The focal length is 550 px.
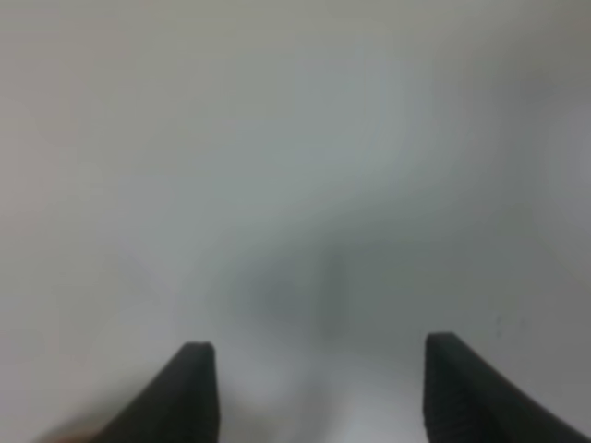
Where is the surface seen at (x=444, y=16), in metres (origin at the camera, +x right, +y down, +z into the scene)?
(0.068, -0.094, 0.252)

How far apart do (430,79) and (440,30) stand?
2.6 cm

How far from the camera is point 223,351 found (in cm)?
20.3

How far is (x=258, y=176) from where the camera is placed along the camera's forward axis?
227 millimetres

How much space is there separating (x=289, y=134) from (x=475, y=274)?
0.305 ft

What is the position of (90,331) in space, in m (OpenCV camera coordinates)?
(-0.075, 0.039, 0.207)

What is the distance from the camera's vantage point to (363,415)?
0.636 ft

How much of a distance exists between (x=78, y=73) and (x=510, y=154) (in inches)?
7.40

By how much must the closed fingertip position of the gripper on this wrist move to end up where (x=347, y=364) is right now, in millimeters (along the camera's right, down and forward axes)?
(15, 19, 80)

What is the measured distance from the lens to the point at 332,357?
20.1 cm

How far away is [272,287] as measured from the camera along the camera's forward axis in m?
0.21

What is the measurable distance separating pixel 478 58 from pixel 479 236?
82 mm

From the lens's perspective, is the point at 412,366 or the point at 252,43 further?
the point at 252,43

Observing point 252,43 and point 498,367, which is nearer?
point 498,367

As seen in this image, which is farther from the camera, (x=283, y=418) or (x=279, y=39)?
(x=279, y=39)

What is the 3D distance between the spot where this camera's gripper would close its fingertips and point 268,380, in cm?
8.4

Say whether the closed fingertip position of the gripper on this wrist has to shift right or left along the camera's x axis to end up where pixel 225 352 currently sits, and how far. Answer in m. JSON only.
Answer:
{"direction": "left", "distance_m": 0.029}

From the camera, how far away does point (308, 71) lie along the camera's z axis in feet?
0.80

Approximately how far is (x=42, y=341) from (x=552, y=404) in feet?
0.60

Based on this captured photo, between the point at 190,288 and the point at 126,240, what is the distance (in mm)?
33

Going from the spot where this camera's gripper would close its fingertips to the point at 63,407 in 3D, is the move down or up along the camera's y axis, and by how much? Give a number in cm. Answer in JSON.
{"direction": "down", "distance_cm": 3.4}

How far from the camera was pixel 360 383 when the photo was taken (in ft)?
0.65

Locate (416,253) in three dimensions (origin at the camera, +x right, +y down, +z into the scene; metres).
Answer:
(0.047, 0.011, 0.214)

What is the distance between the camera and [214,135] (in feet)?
0.77

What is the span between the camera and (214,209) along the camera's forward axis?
223mm
